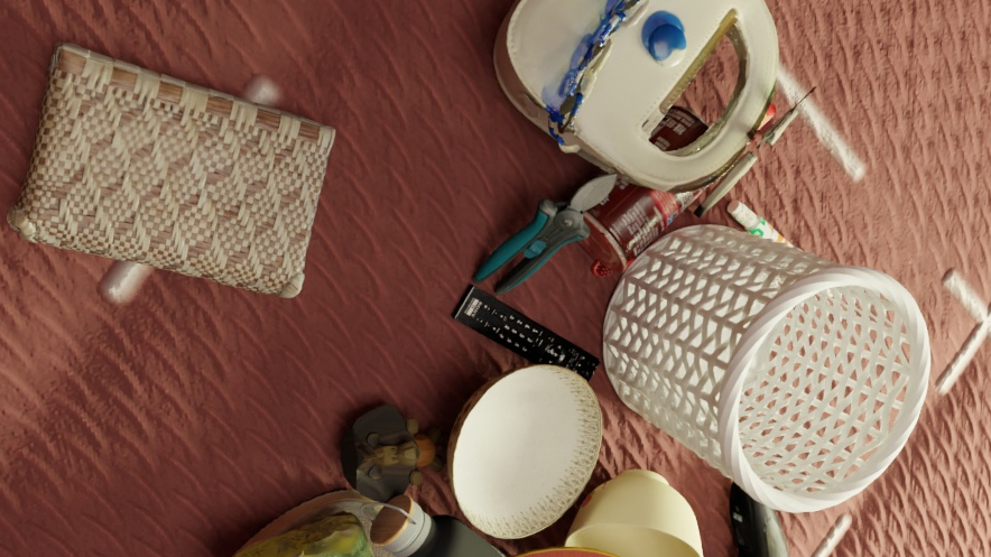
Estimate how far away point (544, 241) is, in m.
0.760
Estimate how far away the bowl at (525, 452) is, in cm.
81.7
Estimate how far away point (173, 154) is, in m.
0.650
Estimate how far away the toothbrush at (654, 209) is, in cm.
85.4
